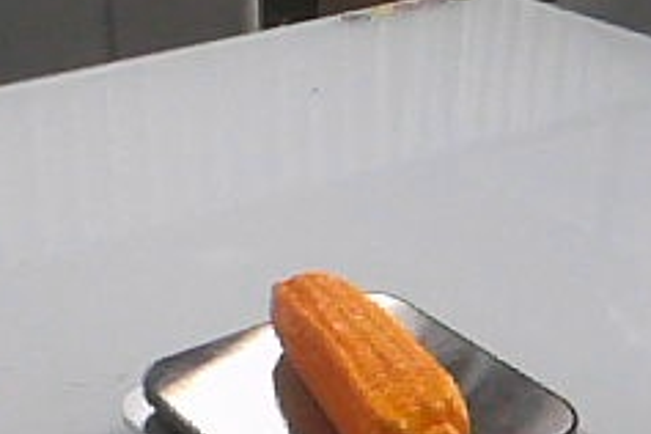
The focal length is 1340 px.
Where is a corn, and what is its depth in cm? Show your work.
Location: (391, 399)
Edge pixels: (322, 411), (411, 337)
Size in pixels = sqrt((411 - 322)^2 + (411 - 337)^2) = 116 px
Physical size: about 4.4 cm
Distance from the camera = focal length * physical size / size in pixels = 1340 * 4.4 / 116 = 50.8 cm
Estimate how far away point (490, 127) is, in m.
0.910
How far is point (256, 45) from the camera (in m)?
1.050
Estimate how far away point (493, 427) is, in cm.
53.2
